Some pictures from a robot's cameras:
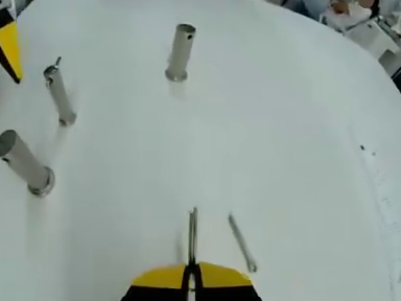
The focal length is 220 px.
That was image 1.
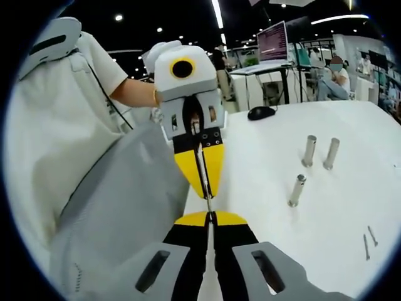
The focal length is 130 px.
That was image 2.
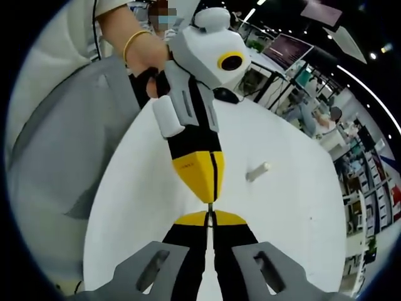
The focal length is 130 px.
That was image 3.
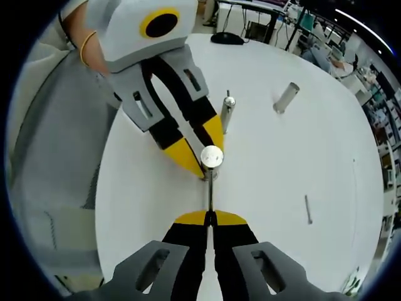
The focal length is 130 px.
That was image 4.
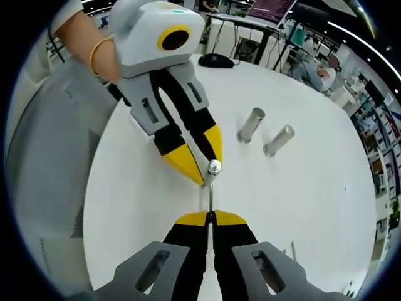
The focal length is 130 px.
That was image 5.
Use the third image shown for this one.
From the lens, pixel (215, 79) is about 13.5 centimetres away.
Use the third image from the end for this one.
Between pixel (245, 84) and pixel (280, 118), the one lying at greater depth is pixel (245, 84).
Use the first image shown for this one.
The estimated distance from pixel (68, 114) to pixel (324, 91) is 36.9 centimetres.
